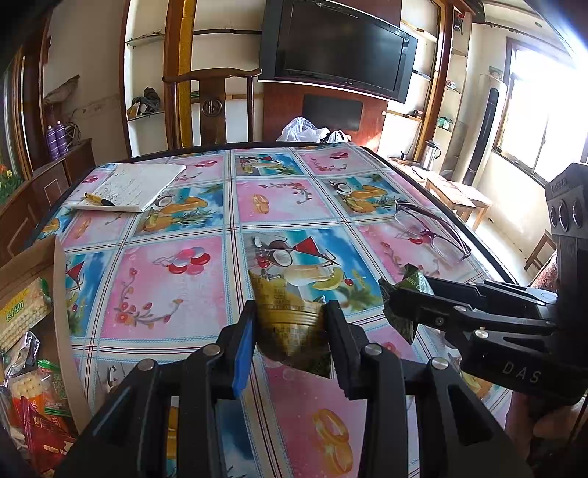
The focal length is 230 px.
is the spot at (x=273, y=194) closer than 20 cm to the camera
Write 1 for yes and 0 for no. 0
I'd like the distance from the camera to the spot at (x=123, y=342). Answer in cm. 14.2 cm.
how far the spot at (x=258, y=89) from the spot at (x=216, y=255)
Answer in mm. Straight line: 1461 mm.
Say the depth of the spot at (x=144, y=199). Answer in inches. Close to 11.9 in.
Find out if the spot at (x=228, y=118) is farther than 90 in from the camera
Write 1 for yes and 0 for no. 0
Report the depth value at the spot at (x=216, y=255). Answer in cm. Close to 23.2 cm.
